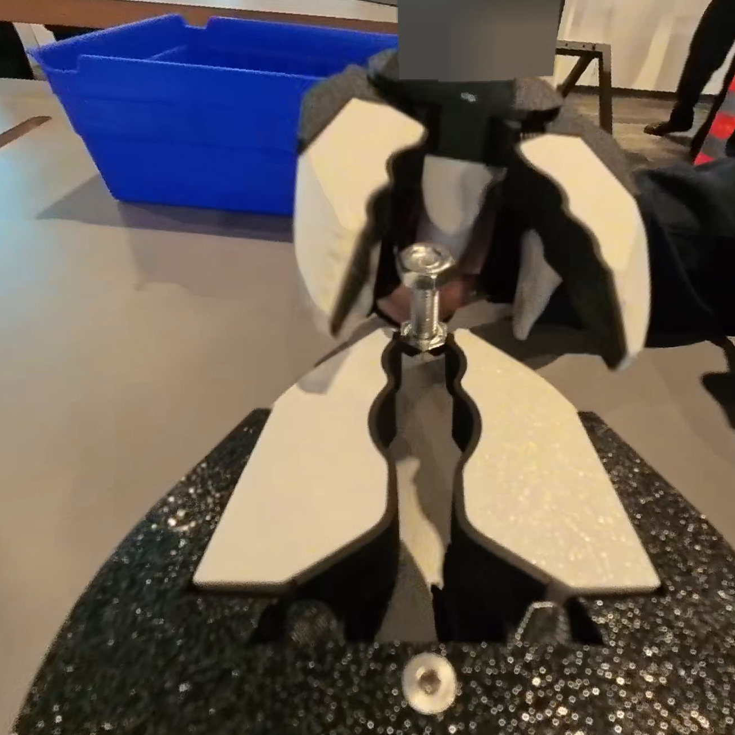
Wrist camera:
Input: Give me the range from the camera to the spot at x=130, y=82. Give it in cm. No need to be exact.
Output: about 32 centimeters
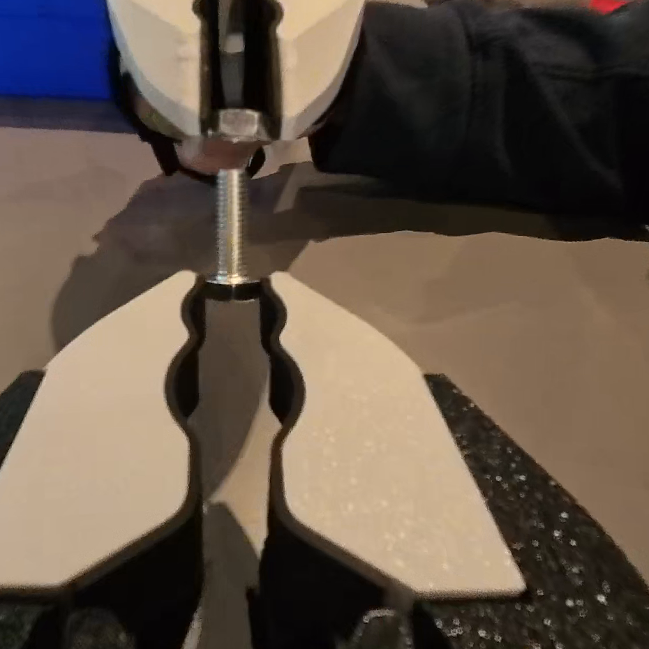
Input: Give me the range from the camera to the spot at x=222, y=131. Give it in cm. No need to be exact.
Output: about 12 centimeters
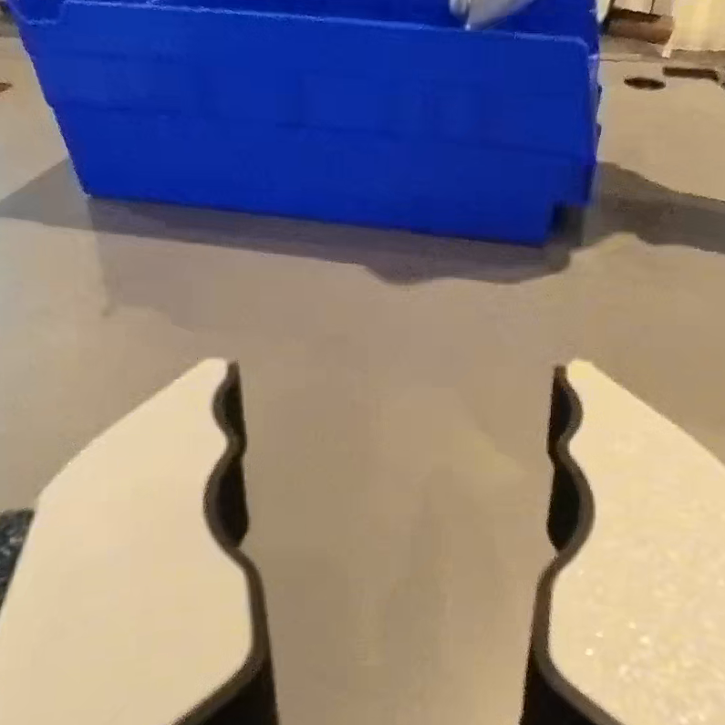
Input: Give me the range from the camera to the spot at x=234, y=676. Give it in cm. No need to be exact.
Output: about 7 centimeters
